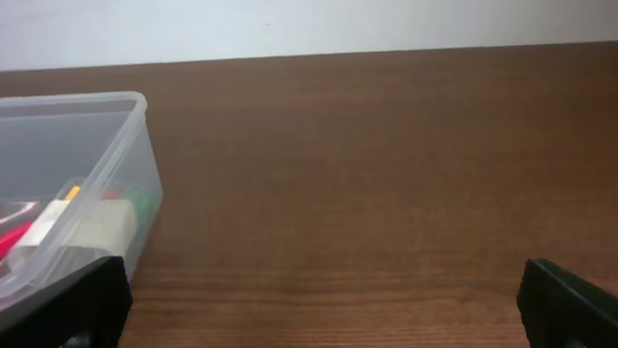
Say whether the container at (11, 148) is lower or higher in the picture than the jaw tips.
In the picture, the container at (11, 148) appears higher than the jaw tips.
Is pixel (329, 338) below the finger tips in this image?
Yes.
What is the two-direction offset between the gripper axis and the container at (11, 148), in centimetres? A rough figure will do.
Move the gripper 27cm to the left and 9cm down.
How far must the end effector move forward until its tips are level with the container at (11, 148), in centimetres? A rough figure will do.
Still 24cm.
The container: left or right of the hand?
Left for the container.
